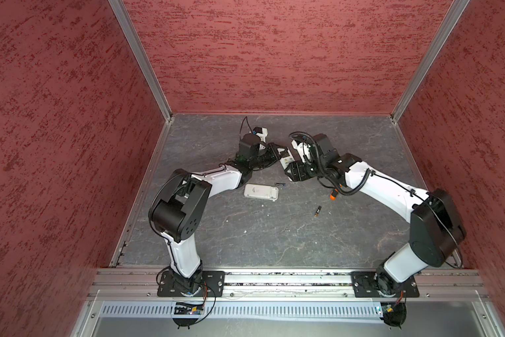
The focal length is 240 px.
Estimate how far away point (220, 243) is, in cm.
83.6
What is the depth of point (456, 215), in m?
0.471
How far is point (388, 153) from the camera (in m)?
1.093
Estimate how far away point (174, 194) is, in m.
0.550
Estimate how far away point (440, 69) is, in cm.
96.4
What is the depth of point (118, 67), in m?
0.878
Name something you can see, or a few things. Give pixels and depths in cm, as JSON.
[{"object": "aluminium front rail frame", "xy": [103, 284], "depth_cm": 77.2}]
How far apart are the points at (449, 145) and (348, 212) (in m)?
0.459
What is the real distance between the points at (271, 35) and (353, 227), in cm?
79.4
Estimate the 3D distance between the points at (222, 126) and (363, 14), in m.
0.774
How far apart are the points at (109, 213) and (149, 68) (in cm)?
60.8
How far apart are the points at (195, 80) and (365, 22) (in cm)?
75.8
